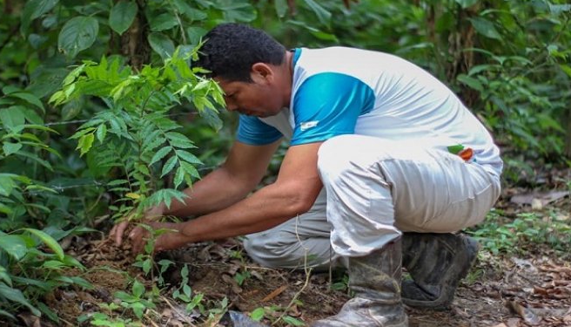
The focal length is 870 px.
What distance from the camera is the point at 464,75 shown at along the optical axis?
4900mm

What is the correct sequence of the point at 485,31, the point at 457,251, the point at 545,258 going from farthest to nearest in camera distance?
1. the point at 485,31
2. the point at 545,258
3. the point at 457,251

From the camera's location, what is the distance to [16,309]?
272cm

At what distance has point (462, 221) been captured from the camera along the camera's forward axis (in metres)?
3.34

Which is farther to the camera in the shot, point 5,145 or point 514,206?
point 514,206

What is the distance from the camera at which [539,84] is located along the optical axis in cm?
634

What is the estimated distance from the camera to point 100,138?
284 centimetres

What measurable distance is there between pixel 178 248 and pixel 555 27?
2.71 meters

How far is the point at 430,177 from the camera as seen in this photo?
310 cm

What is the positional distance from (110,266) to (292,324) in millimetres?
780

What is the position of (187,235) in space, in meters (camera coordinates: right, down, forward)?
(-0.36, 0.27, 3.21)

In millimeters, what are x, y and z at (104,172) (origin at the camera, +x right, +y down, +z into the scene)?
(-724, 35, 3446)

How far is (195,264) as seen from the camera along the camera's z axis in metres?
3.49

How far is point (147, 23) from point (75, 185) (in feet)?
2.66

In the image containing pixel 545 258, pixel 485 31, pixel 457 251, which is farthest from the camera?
pixel 485 31

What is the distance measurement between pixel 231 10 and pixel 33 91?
0.94 meters

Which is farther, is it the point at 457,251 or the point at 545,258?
the point at 545,258

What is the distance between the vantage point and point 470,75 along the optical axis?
4987 mm

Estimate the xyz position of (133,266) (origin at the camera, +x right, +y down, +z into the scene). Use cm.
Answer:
(-58, 39, 332)

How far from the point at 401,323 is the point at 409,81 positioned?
2.99 ft

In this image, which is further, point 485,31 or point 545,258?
point 485,31

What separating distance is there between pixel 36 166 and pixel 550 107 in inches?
130

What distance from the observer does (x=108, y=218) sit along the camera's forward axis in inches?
156
